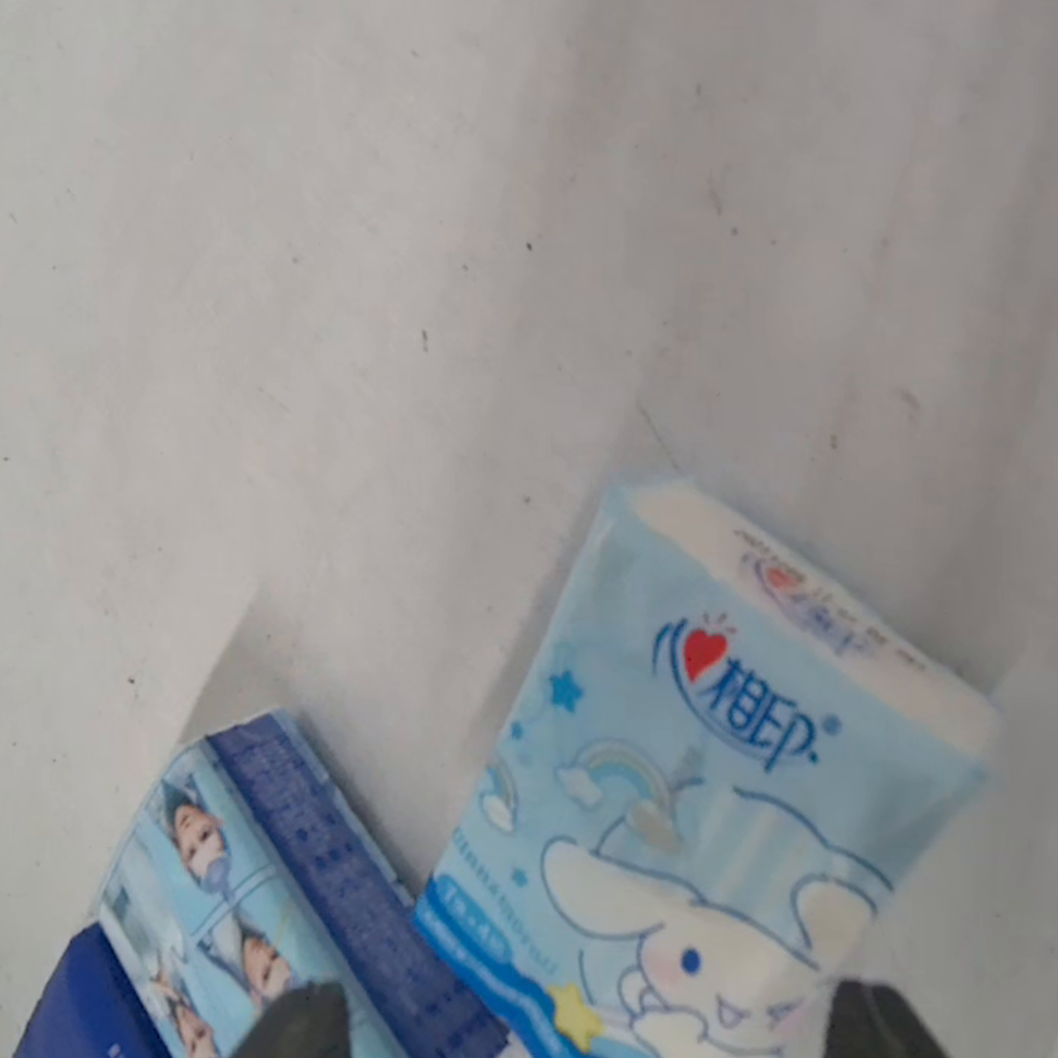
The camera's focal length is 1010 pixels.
To fit around the cartoon packet, the fingers should spread 4.9 cm.
The cartoon packet has a depth from the camera of 11.8 cm.
The maximum extent of the cartoon packet is roughly 7.2 cm.
